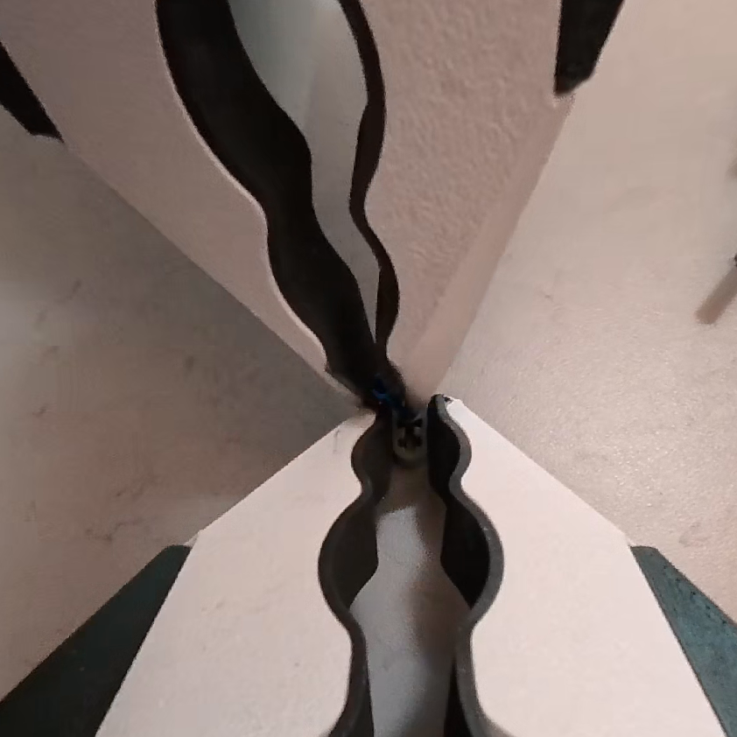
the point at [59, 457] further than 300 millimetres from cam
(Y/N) N
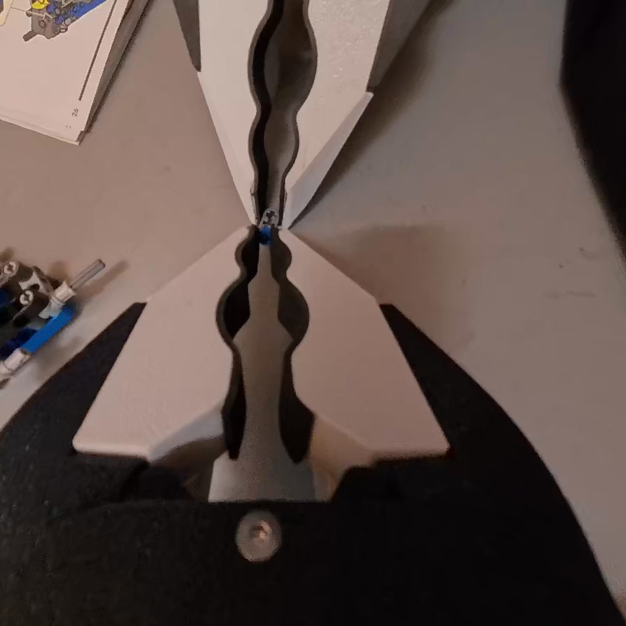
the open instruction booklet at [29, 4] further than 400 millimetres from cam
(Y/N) N
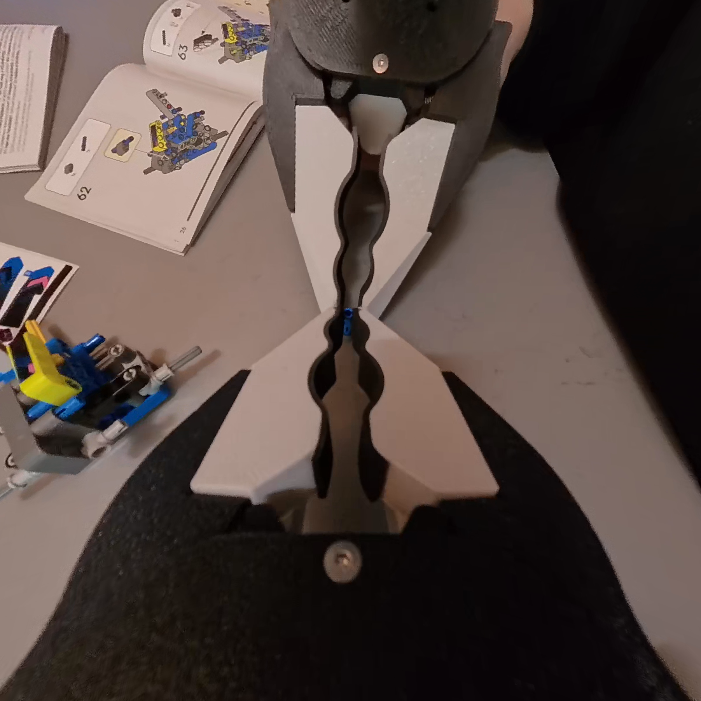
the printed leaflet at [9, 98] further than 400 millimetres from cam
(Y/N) N
